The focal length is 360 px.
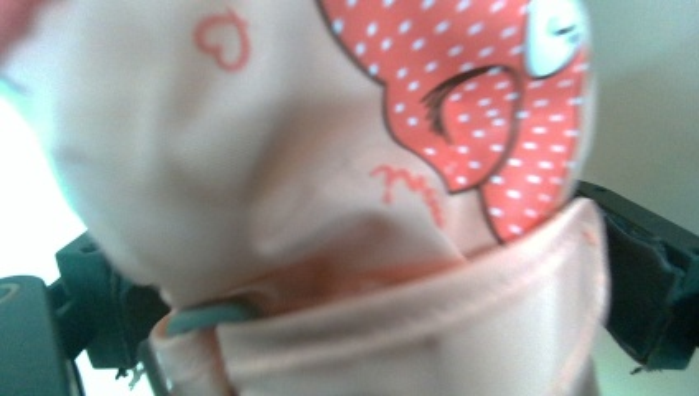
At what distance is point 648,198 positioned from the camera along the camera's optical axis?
0.145 meters

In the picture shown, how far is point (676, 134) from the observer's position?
0.144 meters

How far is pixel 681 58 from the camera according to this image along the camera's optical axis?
0.141 metres

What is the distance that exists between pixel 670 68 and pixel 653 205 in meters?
0.055

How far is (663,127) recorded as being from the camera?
0.144m

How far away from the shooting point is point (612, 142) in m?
0.143

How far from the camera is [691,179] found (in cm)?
14.7

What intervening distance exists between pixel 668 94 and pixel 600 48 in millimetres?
34

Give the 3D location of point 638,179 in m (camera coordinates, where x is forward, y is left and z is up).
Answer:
(0.144, -0.118, 0.008)

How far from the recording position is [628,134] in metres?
0.143

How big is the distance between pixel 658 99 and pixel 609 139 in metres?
0.026

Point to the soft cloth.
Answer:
[248,180]

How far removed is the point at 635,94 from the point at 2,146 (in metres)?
0.227

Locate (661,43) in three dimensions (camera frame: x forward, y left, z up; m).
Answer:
(0.141, -0.124, 0.061)

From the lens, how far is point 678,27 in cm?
14.1
